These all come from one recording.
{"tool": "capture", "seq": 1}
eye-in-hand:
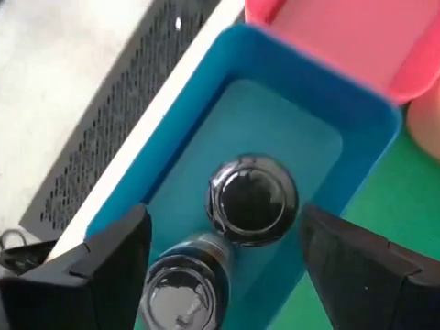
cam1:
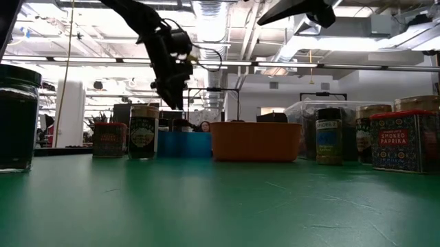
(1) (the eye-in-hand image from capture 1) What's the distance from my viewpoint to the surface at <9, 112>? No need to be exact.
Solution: 1.15 m
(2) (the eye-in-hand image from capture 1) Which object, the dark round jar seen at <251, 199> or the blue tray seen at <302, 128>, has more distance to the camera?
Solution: the blue tray
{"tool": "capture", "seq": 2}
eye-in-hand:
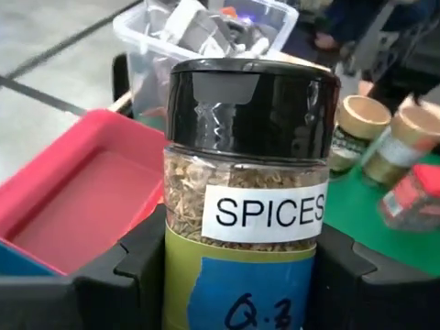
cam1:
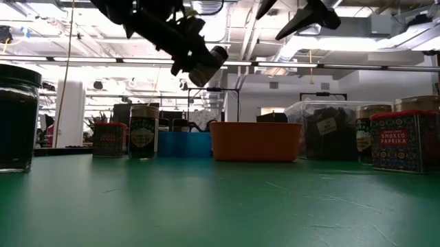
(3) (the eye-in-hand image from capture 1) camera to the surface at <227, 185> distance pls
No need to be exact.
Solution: 0.14 m
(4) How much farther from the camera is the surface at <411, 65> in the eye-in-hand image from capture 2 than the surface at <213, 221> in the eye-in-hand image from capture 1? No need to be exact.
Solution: 0.31 m
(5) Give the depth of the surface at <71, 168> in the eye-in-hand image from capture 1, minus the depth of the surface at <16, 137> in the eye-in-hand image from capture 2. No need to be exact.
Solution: -0.88 m
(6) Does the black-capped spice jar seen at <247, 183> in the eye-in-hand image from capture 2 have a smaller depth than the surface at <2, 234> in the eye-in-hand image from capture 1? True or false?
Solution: true
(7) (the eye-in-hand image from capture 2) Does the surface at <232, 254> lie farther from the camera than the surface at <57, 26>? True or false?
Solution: false
